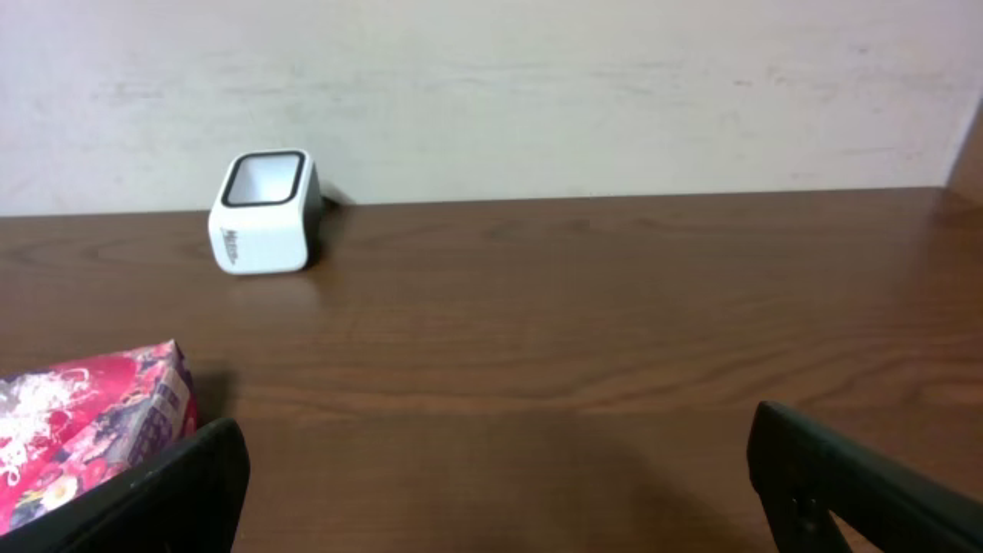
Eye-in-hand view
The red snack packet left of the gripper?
yes
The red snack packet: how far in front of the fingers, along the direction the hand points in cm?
12.5cm
